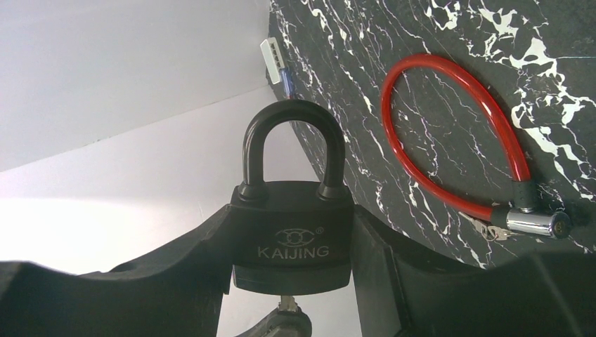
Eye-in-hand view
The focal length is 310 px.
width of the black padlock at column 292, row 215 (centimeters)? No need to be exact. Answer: 5 cm
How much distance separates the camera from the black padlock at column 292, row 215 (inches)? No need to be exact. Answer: 5 in
